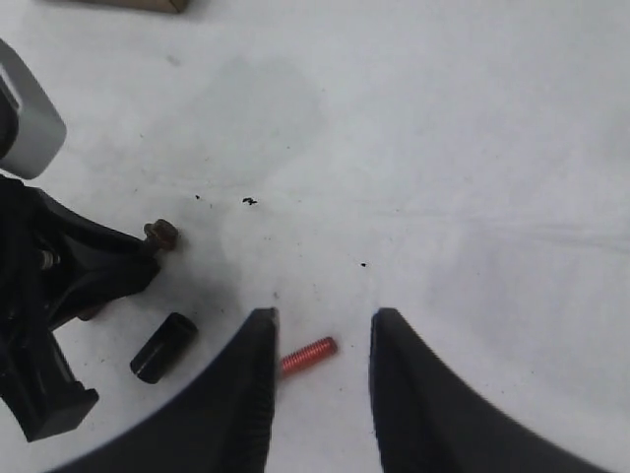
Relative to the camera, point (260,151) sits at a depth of 0.287 m.
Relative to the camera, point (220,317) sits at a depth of 0.264 m.
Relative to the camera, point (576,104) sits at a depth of 0.244 m.
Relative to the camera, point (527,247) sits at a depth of 0.231 m.
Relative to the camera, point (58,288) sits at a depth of 0.203 m.
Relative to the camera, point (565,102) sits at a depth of 0.246 m.
